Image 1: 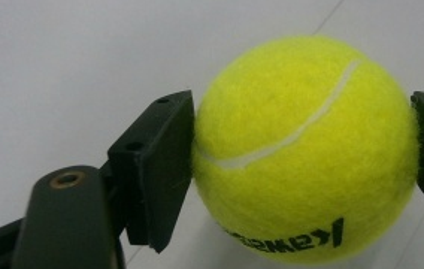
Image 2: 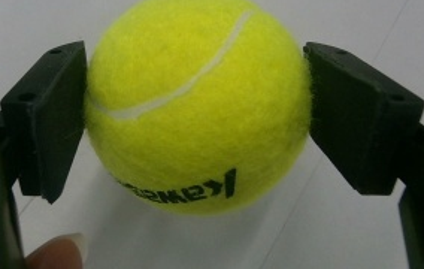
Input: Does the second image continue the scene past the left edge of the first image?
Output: no
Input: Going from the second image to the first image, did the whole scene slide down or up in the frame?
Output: down
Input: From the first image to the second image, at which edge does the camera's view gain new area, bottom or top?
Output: bottom
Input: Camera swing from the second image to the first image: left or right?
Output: left
